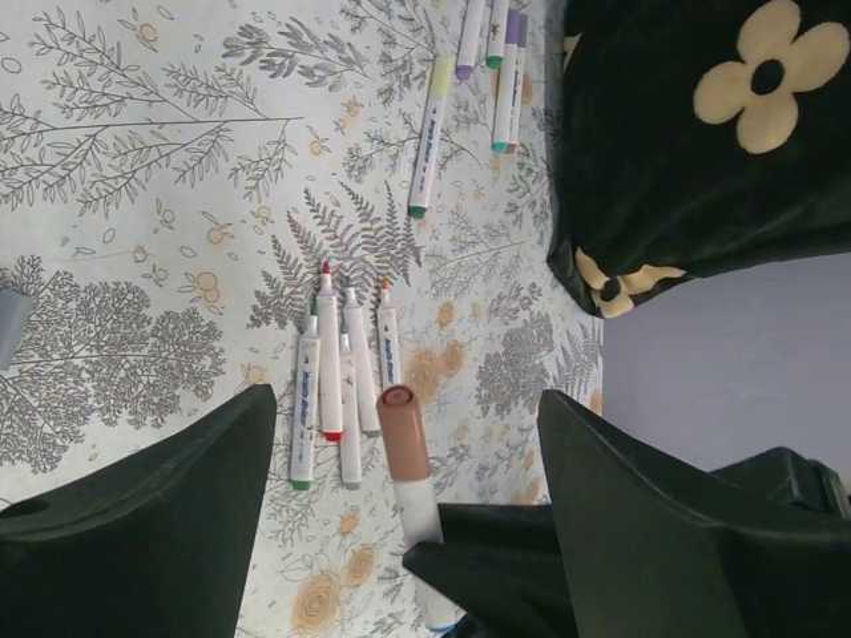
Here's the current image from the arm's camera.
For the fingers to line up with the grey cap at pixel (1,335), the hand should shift 16.0 cm left.
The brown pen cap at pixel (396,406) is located 1.3 cm from the end effector's fingertips.
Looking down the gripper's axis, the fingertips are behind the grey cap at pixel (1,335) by 5.7 cm.
